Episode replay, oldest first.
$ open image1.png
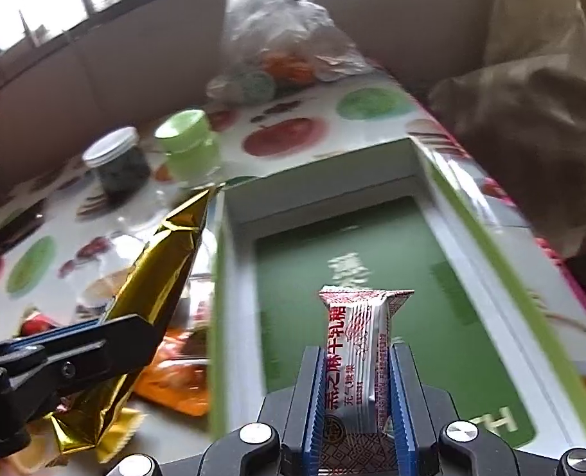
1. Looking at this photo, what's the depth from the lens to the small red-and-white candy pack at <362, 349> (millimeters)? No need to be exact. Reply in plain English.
117mm.
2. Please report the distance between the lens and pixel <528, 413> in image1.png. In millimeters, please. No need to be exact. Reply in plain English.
139mm or so.
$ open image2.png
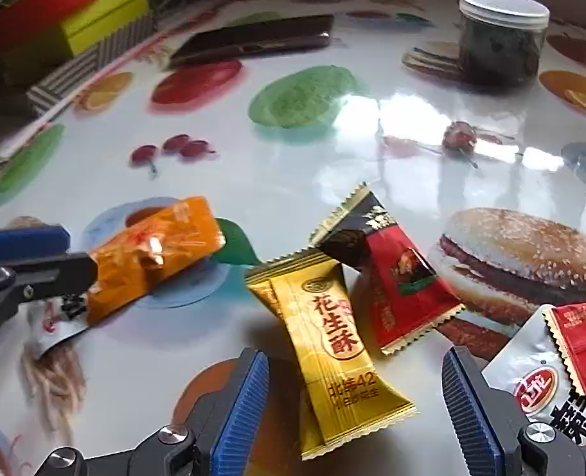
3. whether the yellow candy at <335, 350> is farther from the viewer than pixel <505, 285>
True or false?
false
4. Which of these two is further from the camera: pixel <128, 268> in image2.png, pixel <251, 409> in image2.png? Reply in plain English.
pixel <128, 268> in image2.png
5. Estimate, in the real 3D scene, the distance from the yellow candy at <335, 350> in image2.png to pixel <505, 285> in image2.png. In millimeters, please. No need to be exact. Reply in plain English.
They're about 80mm apart.
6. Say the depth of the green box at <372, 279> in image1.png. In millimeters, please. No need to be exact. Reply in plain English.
About 229mm from the camera.
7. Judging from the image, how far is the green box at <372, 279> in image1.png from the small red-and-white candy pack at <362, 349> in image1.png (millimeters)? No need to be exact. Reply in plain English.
Around 115mm, point to point.
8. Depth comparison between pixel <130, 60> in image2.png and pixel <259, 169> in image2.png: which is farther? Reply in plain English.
Pixel <130, 60> in image2.png lies farther out.
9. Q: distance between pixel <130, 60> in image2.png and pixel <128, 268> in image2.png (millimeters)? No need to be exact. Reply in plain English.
Around 353mm, point to point.
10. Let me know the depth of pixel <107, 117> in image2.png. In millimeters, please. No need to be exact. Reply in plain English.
About 318mm.
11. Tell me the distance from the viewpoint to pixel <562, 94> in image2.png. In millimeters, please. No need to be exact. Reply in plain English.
The camera is 234mm from pixel <562, 94> in image2.png.
